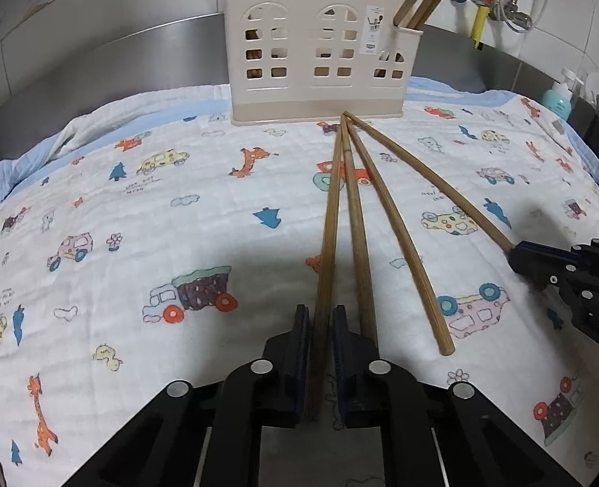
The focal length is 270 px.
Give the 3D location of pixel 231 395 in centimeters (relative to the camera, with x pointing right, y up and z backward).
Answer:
(-2.0, -4.2, -6.6)

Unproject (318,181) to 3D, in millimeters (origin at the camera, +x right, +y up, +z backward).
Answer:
(13, 44, -192)

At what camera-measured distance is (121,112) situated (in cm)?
24.8

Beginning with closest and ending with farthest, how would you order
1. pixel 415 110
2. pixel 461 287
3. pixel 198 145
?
1. pixel 461 287
2. pixel 198 145
3. pixel 415 110

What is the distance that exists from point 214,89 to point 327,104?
150mm

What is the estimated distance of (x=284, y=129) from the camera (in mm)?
240

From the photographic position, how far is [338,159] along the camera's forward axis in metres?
0.21

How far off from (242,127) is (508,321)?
0.877 feet

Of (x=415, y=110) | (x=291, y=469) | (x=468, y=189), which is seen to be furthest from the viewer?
(x=415, y=110)

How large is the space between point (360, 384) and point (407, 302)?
7.3 centimetres

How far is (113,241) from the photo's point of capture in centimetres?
15.5

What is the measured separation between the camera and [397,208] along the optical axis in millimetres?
176

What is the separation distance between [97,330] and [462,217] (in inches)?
9.78

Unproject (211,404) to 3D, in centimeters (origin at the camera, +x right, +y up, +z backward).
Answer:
(-2.7, -4.8, -6.9)

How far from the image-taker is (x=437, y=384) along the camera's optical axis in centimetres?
10.5

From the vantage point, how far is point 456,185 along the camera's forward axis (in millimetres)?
195

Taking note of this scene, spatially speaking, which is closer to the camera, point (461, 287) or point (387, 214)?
point (461, 287)

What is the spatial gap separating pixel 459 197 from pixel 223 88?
0.29 m

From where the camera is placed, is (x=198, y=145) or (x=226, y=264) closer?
(x=226, y=264)

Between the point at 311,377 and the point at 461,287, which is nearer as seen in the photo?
the point at 311,377

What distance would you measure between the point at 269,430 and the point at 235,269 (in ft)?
0.28

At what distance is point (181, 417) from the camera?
57mm

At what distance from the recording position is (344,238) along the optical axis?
6.28 inches
